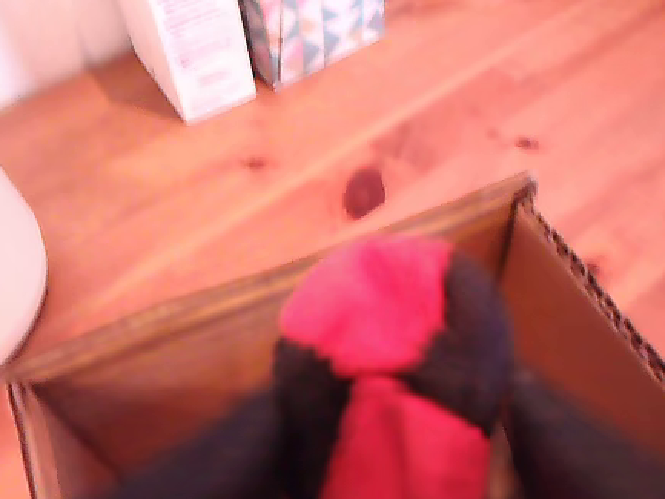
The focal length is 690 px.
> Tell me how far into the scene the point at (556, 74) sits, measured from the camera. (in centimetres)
About 47.3cm.
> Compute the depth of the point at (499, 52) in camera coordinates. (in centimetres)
About 49.1cm.
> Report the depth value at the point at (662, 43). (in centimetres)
About 48.6cm.
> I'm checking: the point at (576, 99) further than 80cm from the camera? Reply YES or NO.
NO.
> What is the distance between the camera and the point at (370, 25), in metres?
About 0.483m.
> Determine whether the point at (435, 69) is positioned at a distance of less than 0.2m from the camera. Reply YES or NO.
NO.
